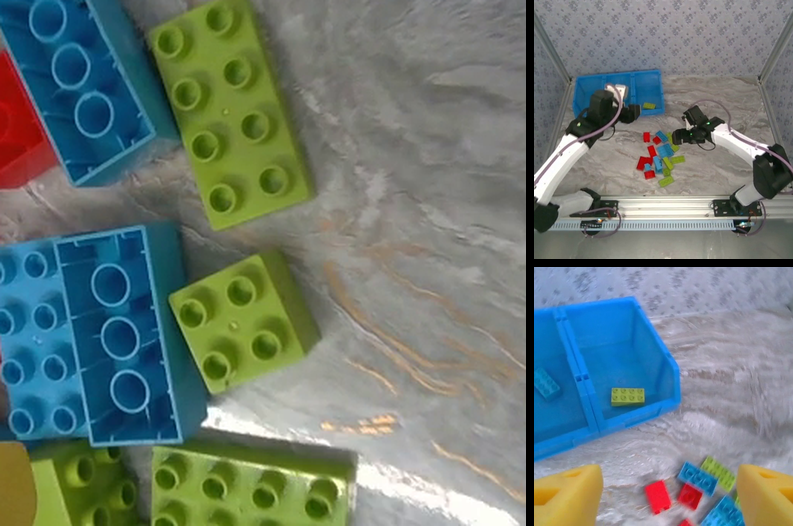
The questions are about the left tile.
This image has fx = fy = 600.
Input: How far should the fingers shift up or down, in the wrist frame, to be in line with the long lime green brick at <252, 506>? Report lengths in inches. Roughly is fine.
Output: down 3 inches
Input: How far does the hand have to reach forward to get level with the long lime green brick at <252, 506>? Report lengths in inches. Roughly is fine.
Output: 2 inches
